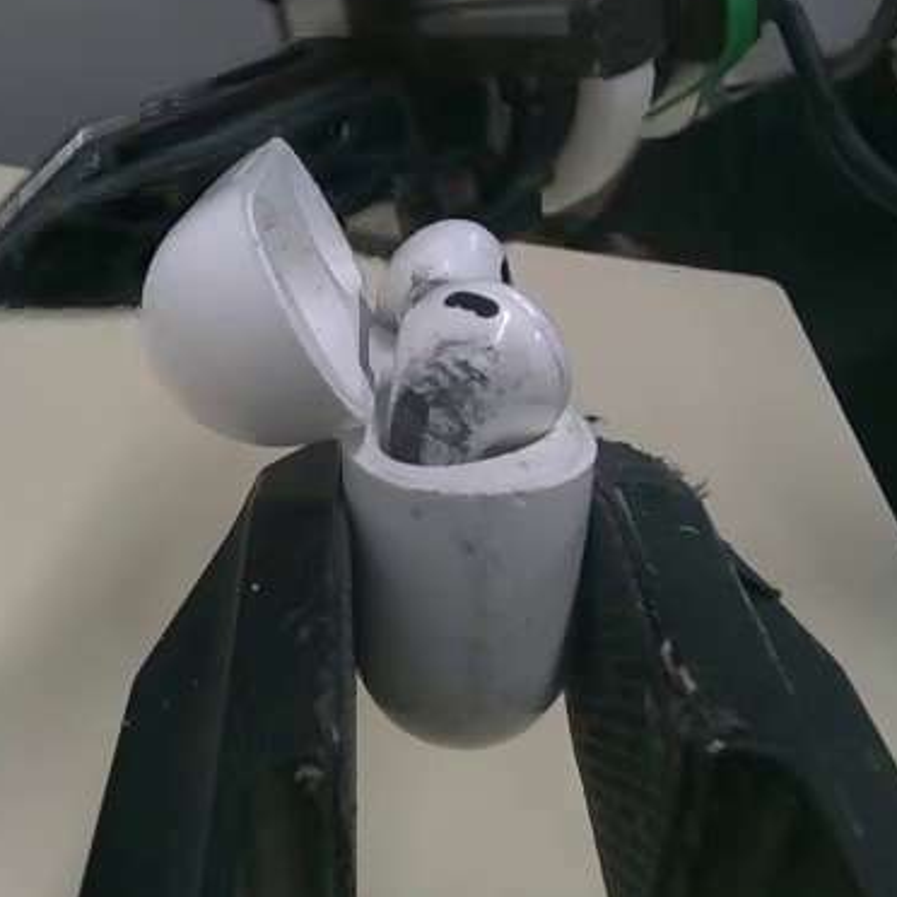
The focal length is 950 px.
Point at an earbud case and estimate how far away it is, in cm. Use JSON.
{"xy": [261, 336], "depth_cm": 7.5}
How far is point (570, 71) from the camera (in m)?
0.130
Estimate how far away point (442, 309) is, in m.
0.073
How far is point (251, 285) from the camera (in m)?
0.075
